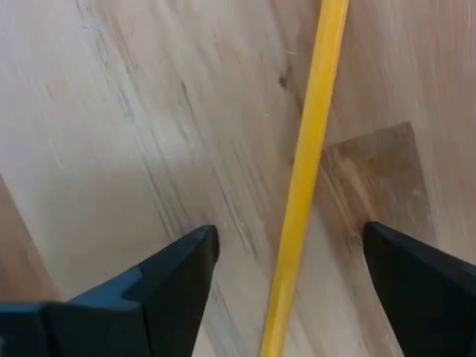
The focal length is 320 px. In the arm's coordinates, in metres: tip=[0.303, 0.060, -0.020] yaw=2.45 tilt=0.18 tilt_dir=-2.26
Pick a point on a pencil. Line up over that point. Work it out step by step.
Pencil: pixel (307, 169)
Spot straight below the gripper: (285, 238)
Offset right in the picture ≈ 0.005 m
Offset up in the picture ≈ 0.025 m
Picture right, in the arm's axes = (cos(yaw), sin(yaw)) = (cos(2.45), sin(2.45)) = (-0.770, 0.638)
Picture up, in the arm's axes = (-sin(yaw), cos(yaw)) = (-0.638, -0.770)
Move = offset right × picture right + offset up × picture up = 0.005 × (-0.770, 0.638) + 0.025 × (-0.638, -0.770) = (-0.020, -0.016) m
New position = tip + move = (0.303, 0.060) + (-0.020, -0.016) = (0.283, 0.044) m
Length of the move = √((-0.020)² + (-0.016)²) = 0.026 m
Lined up to begin with (within 0.02 m)? 0.026 ≥ 0.02, so no
